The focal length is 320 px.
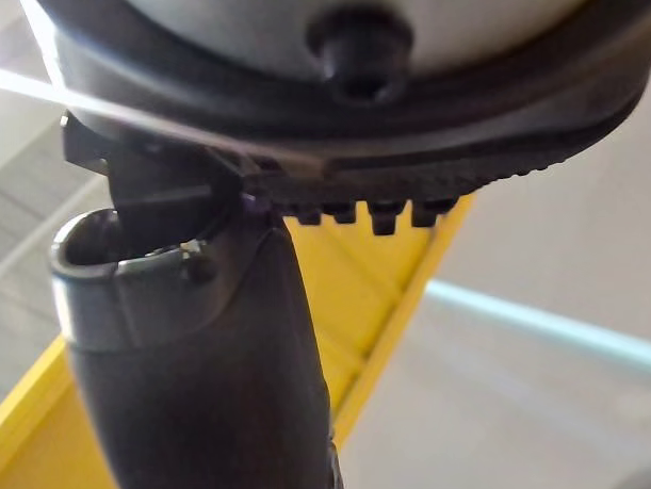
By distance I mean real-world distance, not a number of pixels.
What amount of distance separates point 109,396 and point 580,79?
4.04 inches

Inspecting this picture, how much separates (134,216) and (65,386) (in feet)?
0.341

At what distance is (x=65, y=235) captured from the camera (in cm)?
7.3

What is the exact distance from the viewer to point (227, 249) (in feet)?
0.212

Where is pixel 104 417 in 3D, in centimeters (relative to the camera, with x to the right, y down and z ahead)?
(-4.6, 3.6, 6.7)

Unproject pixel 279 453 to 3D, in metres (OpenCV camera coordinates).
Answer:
(-0.010, 0.048, 0.073)

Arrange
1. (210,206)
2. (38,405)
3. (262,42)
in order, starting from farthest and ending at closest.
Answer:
(38,405)
(210,206)
(262,42)

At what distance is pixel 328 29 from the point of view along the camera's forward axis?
4.3 cm

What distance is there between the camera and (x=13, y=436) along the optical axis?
0.123 m

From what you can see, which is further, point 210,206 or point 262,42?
point 210,206

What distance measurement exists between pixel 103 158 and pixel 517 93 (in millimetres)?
75

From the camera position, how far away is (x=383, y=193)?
0.066 m

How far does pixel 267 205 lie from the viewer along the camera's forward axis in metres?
0.072

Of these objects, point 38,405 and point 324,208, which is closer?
point 324,208

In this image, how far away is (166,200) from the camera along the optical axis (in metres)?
0.064

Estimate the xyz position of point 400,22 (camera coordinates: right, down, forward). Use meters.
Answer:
(0.010, -0.029, 0.042)

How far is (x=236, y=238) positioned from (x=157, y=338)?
0.080ft

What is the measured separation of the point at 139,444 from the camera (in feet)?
0.222

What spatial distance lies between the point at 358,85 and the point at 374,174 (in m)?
0.018

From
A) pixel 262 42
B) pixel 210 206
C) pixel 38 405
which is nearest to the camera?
pixel 262 42

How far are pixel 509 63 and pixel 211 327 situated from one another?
69 millimetres

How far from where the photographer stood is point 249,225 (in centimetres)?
7.0

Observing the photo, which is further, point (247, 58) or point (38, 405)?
point (38, 405)
